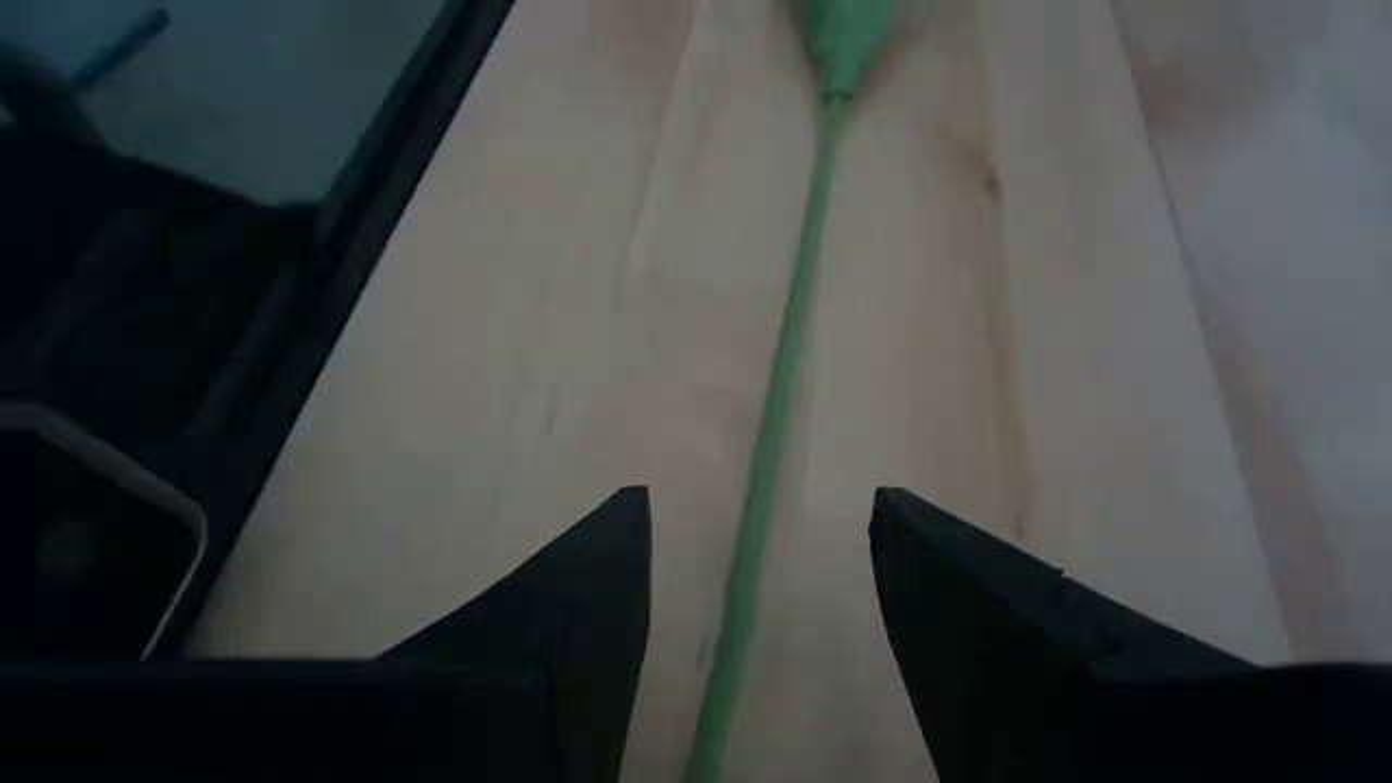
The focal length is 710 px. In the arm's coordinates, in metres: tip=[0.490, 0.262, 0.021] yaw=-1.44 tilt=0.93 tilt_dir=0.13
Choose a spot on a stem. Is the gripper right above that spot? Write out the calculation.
Stem: pixel (768, 490)
Going straight down, the gripper lands at: (759, 568)
Error right in the picture ≈ 0.002 m
Error up in the picture ≈ 0.016 m
Picture right, in the arm's axes = (cos(yaw), sin(yaw)) = (cos(-1.44), sin(-1.44)) = (0.130, -0.991)
Picture up, in the arm's axes = (-sin(yaw), cos(yaw)) = (0.991, 0.130)
Move = error right × picture right + error up × picture up = 0.002 × (0.130, -0.991) + 0.016 × (0.991, 0.130) = (0.016, 0.000) m
Goal = tip + move = (0.490, 0.262) + (0.016, 0.000) = (0.506, 0.262) m
Length of the move = √(0.016² + 0.000²) = 0.016 m
Lined up (within 0.02 m)? 0.016 < 0.02, so yes
